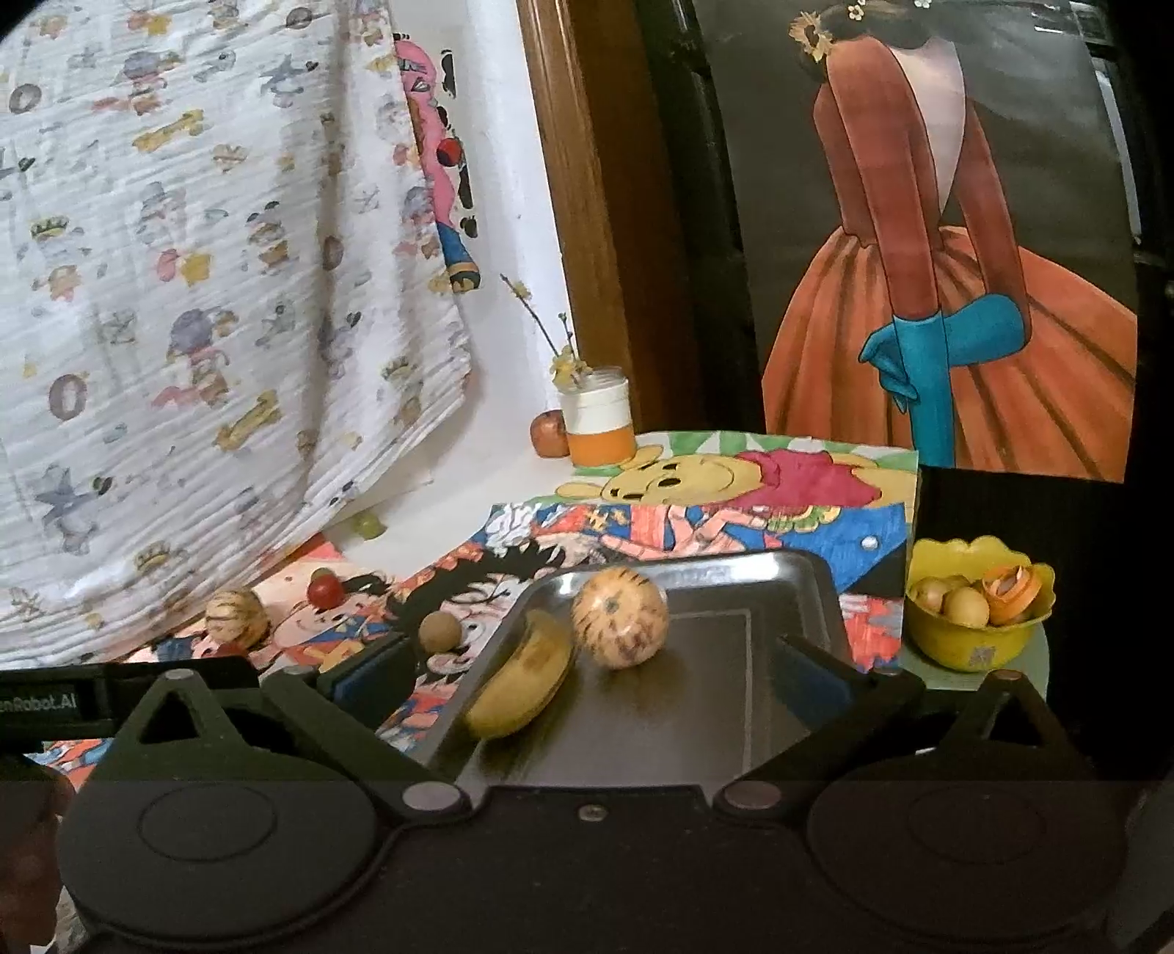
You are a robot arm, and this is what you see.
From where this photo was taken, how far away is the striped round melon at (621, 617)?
0.276 m.
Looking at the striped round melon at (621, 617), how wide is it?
0.054 m.
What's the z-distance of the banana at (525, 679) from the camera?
0.262 m.
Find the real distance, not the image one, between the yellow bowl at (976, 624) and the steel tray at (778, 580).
0.355 m.
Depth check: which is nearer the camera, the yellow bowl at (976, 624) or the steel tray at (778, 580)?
The steel tray.
